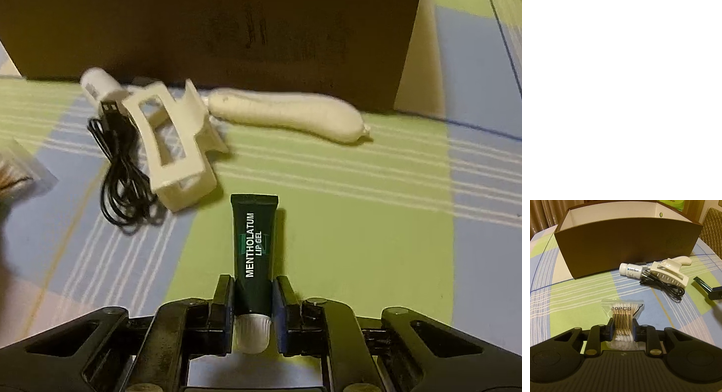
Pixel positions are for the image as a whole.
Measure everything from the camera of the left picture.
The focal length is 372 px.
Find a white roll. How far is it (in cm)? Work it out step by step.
Position in the image: (289, 113)
Opposite edges: (284, 129), (290, 93)
Size in the image = √((290 - 284)² + (129 - 93)²) = 36 px
True size ≈ 2.4 cm
Distance = focal length · true size / size in the image = 372 · 2.4 / 36 = 24.8 cm
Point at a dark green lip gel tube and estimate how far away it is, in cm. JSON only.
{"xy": [255, 245], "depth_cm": 13.5}
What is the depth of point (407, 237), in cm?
18.7
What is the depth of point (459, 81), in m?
0.245
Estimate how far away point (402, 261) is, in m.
0.180
